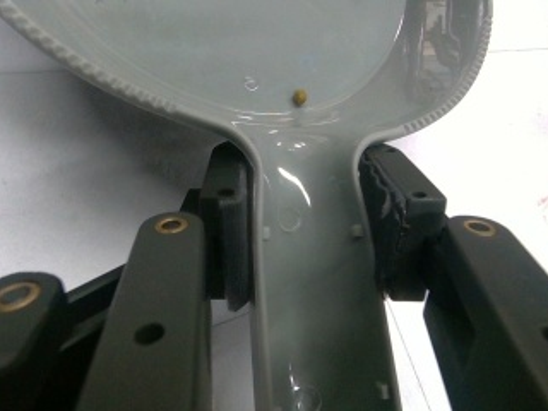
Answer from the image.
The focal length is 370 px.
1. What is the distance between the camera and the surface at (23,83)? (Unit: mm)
~115 millimetres
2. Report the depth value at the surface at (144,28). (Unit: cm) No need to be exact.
~11 centimetres
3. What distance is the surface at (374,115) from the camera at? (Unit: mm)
~113 millimetres
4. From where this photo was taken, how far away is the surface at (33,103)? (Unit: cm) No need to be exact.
~11 centimetres
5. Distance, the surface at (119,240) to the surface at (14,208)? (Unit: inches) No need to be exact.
~1 inch
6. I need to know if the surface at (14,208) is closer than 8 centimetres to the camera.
no
